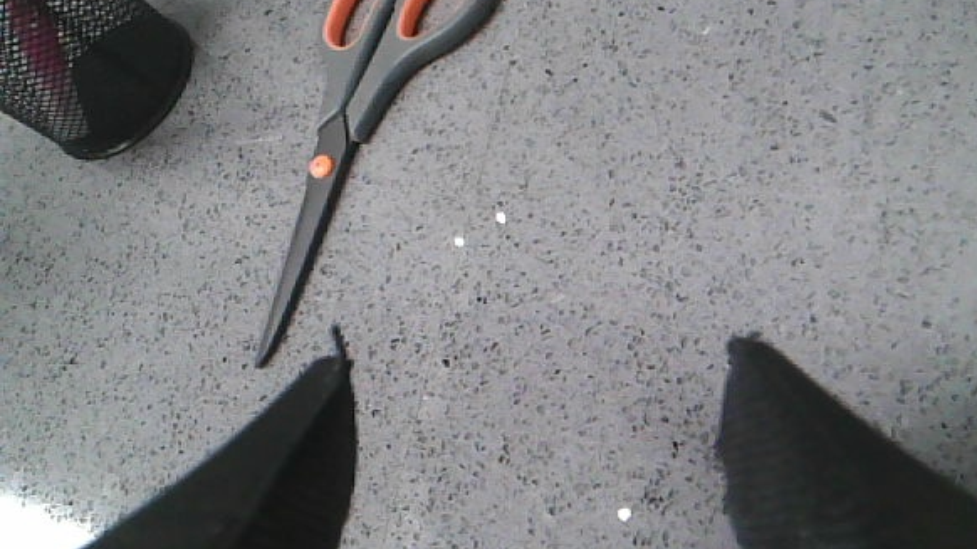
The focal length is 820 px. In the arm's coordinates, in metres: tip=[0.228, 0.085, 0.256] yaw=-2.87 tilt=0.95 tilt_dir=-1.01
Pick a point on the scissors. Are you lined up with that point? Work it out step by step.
Scissors: at (371, 67)
Where the gripper would land if lowered straight down: (738, 532)
Gap right in the image ≈ -0.120 m
Gap up in the image ≈ 0.185 m
Image right, in the arm's axes = (cos(yaw), sin(yaw)) = (cos(-2.87), sin(-2.87)) = (-0.963, -0.268)
Image up, in the arm's axes = (-sin(yaw), cos(yaw)) = (0.268, -0.963)
Move = gap right * image right + gap up * image up = -0.120 * (-0.963, -0.268) + 0.185 * (0.268, -0.963) = (0.165, -0.146) m
New position = tip + move = (0.228, 0.085) + (0.165, -0.146) = (0.393, -0.061) m
Length of the move = sqrt(0.165^2 + (-0.146)^2) = 0.220 m
Lined up (within 0.02 m)? 0.220 >= 0.02, so no
